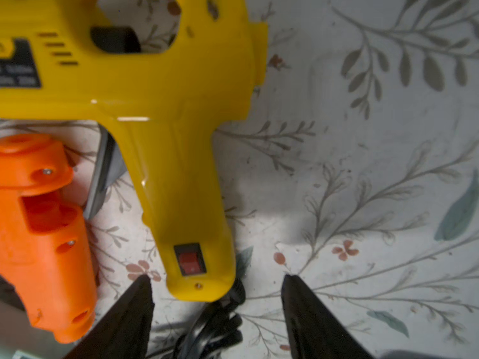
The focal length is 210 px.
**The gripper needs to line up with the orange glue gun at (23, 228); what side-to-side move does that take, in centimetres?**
From here, 8.3 centimetres to the left.

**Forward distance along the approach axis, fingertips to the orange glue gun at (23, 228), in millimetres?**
Still 6 millimetres.

